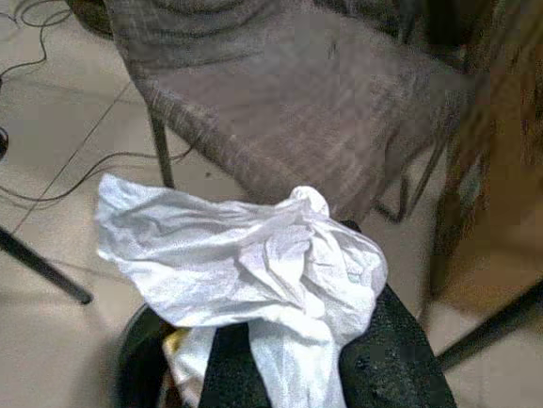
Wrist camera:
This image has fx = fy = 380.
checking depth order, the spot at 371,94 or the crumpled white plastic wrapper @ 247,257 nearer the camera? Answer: The crumpled white plastic wrapper @ 247,257.
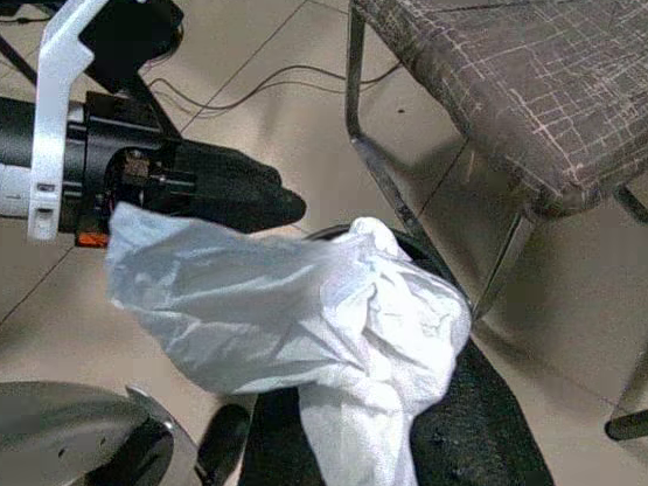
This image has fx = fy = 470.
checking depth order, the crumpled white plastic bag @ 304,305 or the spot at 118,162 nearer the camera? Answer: The crumpled white plastic bag @ 304,305.
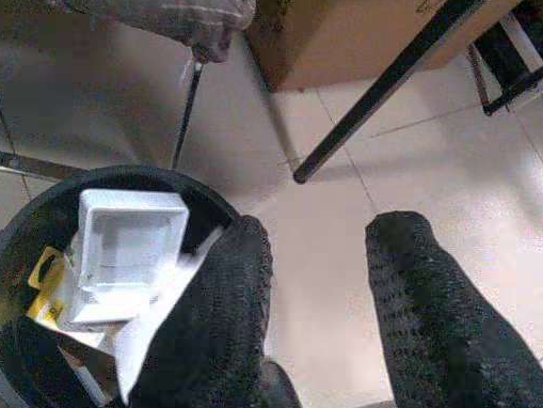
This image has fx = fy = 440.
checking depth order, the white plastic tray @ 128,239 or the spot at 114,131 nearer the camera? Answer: The white plastic tray @ 128,239.
